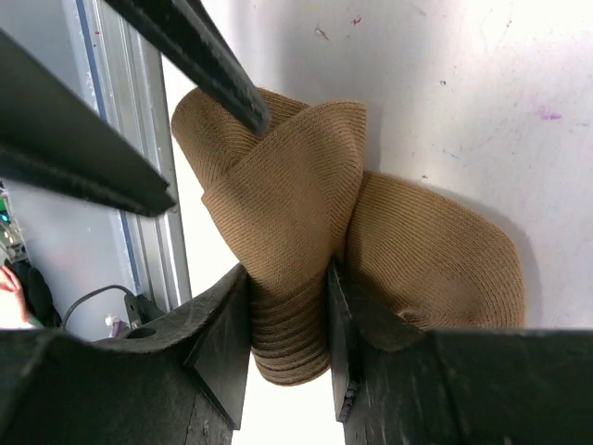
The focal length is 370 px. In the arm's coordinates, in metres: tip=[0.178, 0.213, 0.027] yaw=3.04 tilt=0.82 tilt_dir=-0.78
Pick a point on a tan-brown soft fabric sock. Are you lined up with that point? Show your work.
Tan-brown soft fabric sock: pixel (287, 189)
Where the gripper would land, going straight down: (319, 249)
Offset right in the image ≈ 0.016 m (measured in the arm's xy plane; from this camera angle, the point appears left of the landing spot)
Offset up in the image ≈ 0.040 m
Image right, in the arm's axes = (cos(yaw), sin(yaw)) = (cos(3.04), sin(3.04)) = (-0.995, 0.101)
Image up, in the arm's axes = (-sin(yaw), cos(yaw)) = (-0.101, -0.995)
Move = offset right × image right + offset up × image up = 0.016 × (-0.995, 0.101) + 0.040 × (-0.101, -0.995) = (-0.020, -0.038) m
Goal = tip + move = (0.178, 0.213) + (-0.020, -0.038) = (0.158, 0.175) m
Length of the move = √((-0.020)² + (-0.038)²) = 0.043 m
Lined up (within 0.02 m)? 0.043 ≥ 0.02, so no
